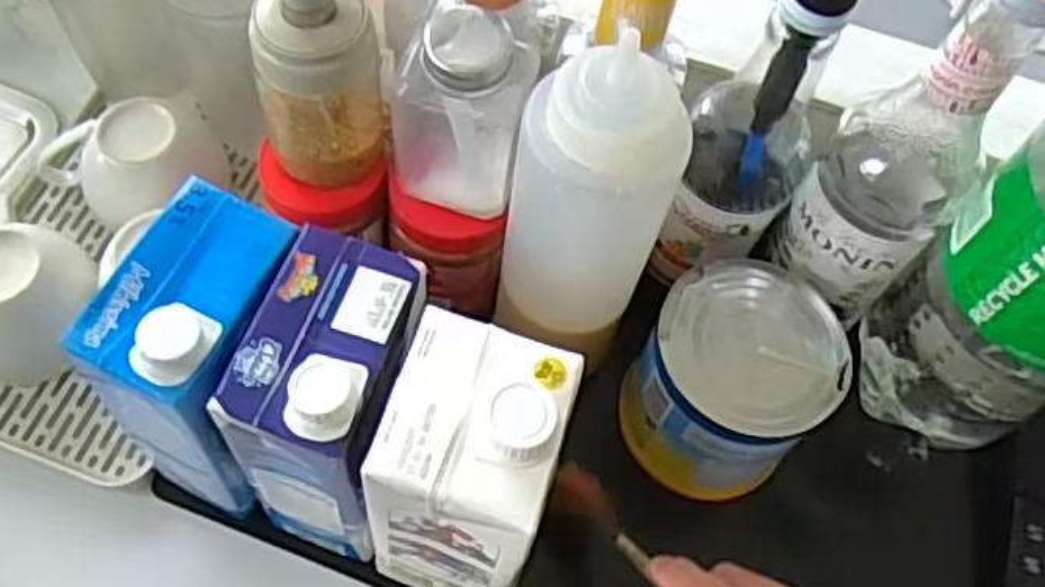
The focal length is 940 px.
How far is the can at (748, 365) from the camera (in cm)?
53.4
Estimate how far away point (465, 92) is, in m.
0.455
